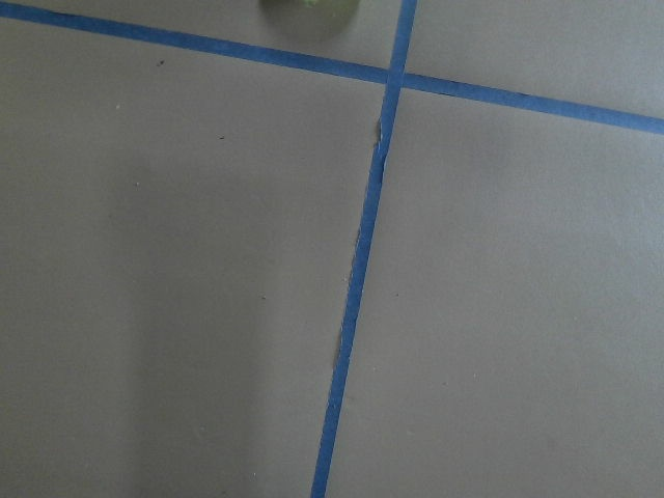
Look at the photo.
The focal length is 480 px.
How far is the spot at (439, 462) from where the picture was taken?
Approximately 35.0 centimeters.
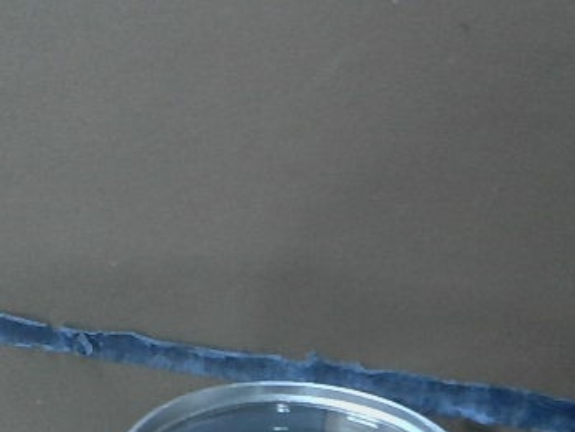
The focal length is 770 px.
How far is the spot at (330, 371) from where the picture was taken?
Approximately 19.3 centimeters.
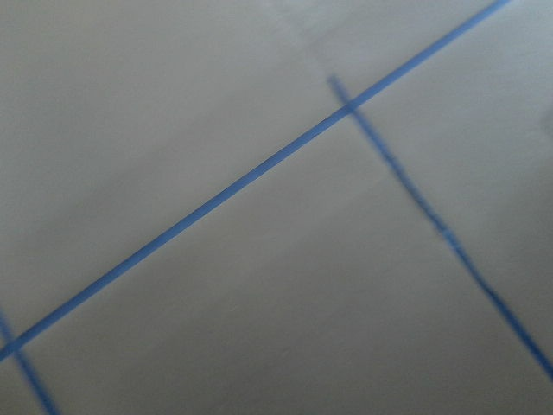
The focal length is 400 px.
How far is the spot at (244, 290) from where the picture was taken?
Approximately 39.2 centimeters.
